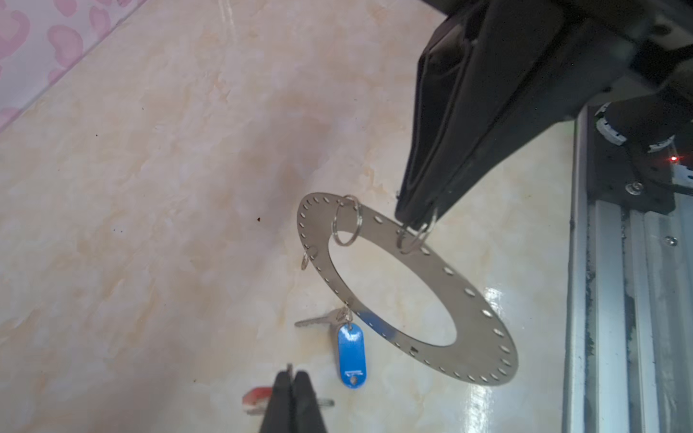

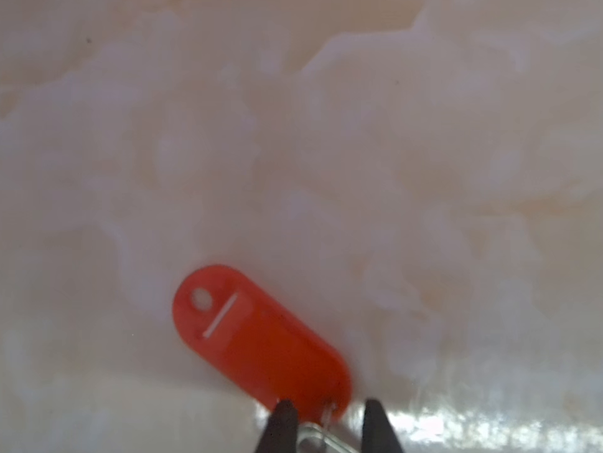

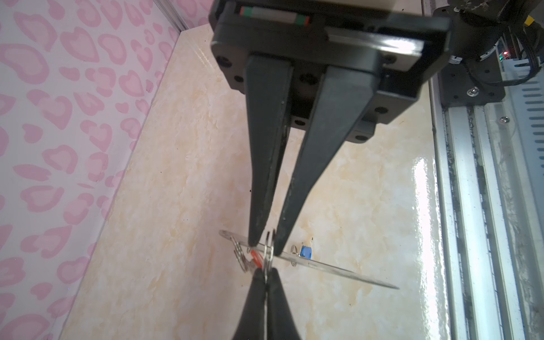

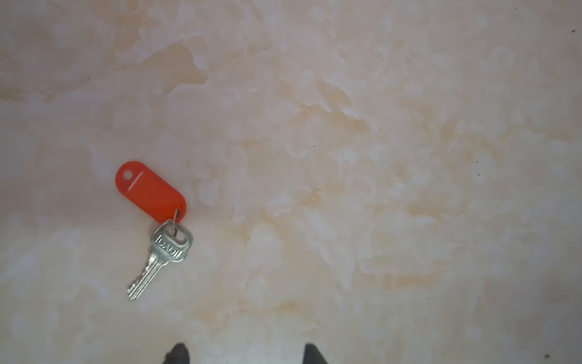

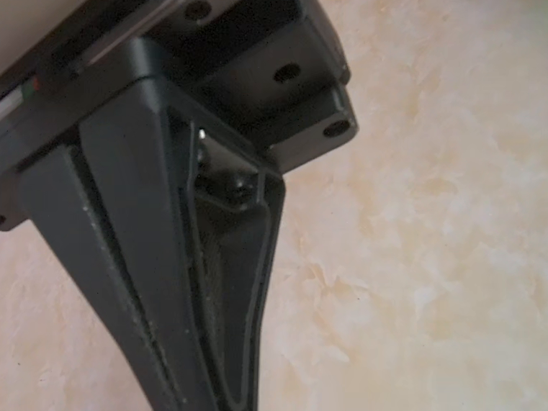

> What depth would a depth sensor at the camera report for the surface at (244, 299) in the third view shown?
Around 32 cm.
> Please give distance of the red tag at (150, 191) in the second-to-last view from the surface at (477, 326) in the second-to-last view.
approx 27 cm
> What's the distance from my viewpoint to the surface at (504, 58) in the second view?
8 cm from the camera.
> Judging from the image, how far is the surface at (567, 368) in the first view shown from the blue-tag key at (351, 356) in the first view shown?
Just about 18 cm.
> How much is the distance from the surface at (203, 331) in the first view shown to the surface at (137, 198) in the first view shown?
18 cm or so.
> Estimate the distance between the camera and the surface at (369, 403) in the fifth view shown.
Its depth is about 30 cm.
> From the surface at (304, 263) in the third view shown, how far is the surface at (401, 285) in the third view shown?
Roughly 13 cm in a straight line.
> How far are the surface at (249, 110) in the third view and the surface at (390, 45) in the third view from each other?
About 6 cm.
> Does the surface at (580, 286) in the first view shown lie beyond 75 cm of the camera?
No.
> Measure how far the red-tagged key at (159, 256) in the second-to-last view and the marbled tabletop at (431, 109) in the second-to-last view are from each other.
Roughly 23 cm.
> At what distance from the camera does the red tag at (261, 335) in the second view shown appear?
I'd estimate 10 cm.
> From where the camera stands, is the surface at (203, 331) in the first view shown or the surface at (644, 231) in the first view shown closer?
The surface at (203, 331) in the first view shown is nearer the lens.
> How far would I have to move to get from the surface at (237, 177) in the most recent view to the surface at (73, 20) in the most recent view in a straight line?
Around 5 cm, point to point.
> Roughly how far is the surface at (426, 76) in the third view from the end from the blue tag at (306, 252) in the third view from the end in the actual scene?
That's roughly 28 cm.
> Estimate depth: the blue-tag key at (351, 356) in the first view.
The blue-tag key at (351, 356) in the first view sits about 28 cm away.
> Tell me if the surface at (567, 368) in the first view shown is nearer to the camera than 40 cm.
Yes.
